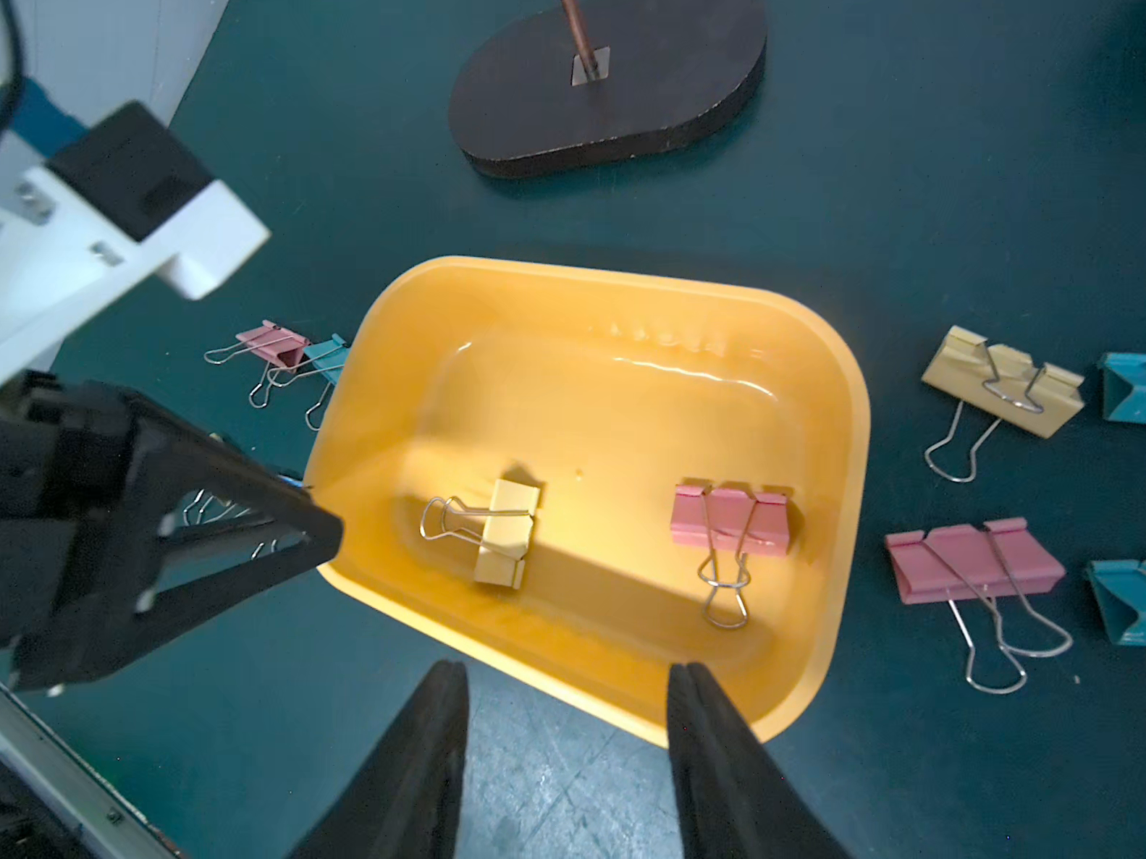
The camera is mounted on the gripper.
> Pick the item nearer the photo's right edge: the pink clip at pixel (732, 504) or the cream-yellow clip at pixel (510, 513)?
the pink clip
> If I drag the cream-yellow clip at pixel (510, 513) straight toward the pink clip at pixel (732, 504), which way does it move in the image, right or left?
right
